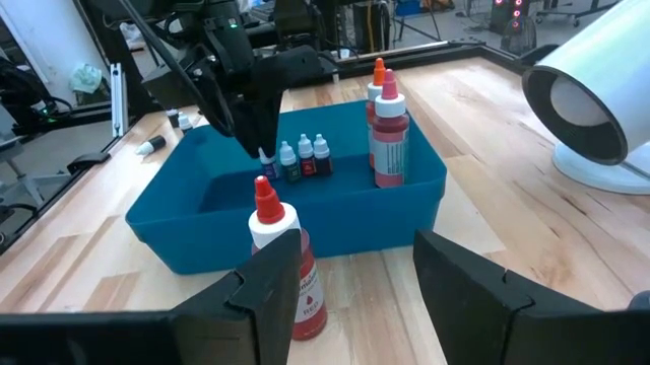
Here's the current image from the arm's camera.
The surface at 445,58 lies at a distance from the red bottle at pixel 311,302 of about 66.5 centimetres.
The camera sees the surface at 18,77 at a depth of 65.1 centimetres.
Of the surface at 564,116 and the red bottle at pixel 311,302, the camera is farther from the surface at 564,116.
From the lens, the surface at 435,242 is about 9.3 centimetres away.
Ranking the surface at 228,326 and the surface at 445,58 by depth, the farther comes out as the surface at 445,58.
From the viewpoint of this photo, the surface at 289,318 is 8.9 centimetres away.
